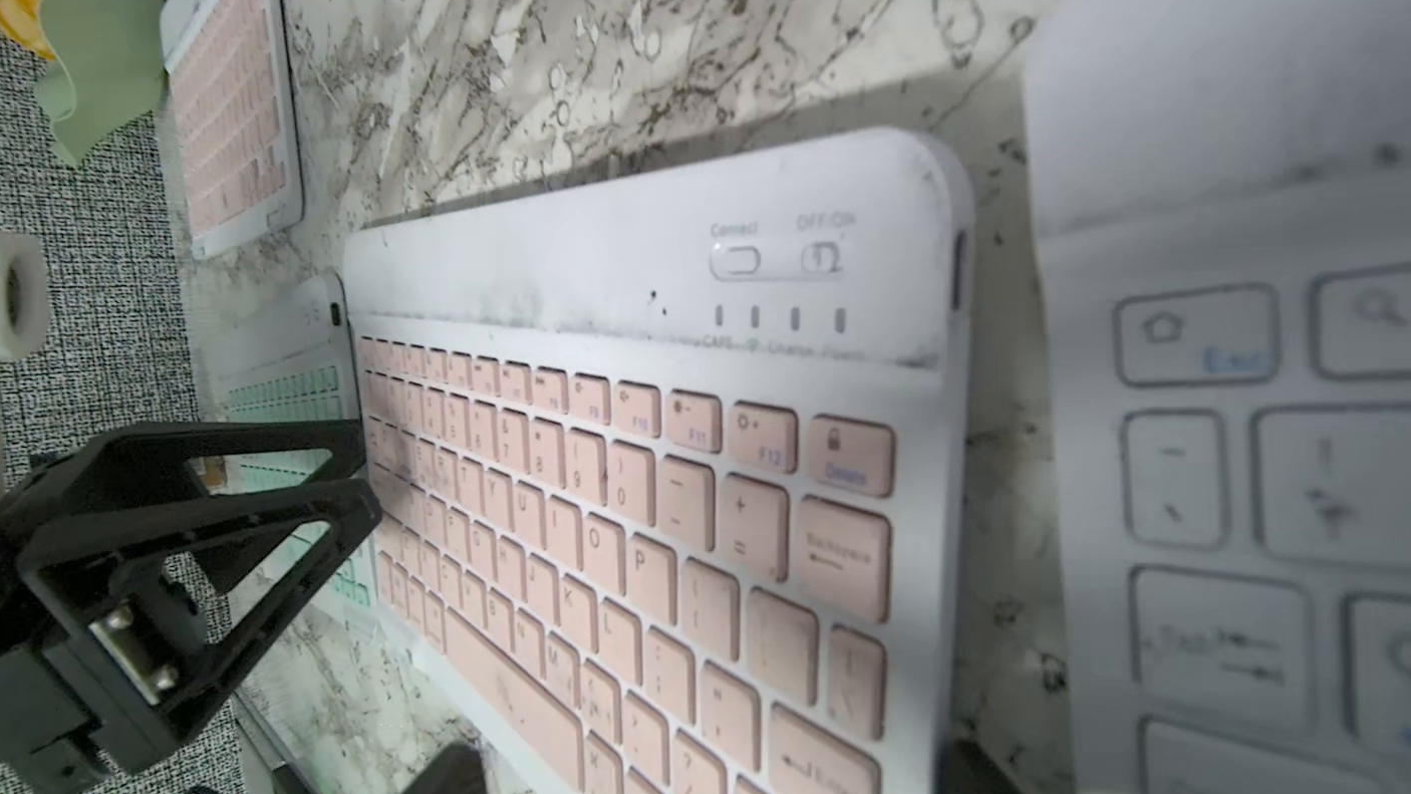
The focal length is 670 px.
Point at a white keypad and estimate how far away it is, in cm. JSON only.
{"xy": [1355, 470], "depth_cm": 6.6}
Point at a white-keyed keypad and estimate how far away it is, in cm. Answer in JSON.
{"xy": [1174, 454], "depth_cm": 7.7}
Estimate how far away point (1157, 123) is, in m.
0.07
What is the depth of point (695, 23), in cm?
12.3
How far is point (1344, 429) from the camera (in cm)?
6.7
